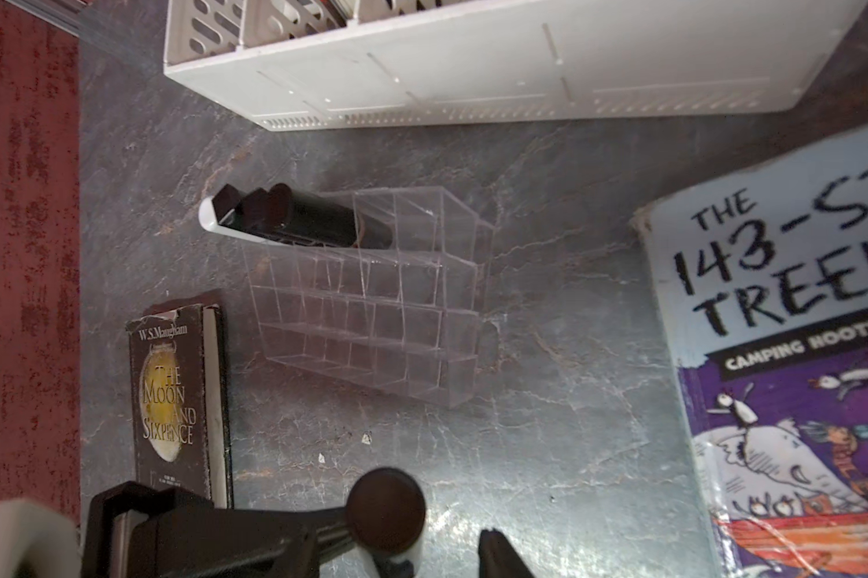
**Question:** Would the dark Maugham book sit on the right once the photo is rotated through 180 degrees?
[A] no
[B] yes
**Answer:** B

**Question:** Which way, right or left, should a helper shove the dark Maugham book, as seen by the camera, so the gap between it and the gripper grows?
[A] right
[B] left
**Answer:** B

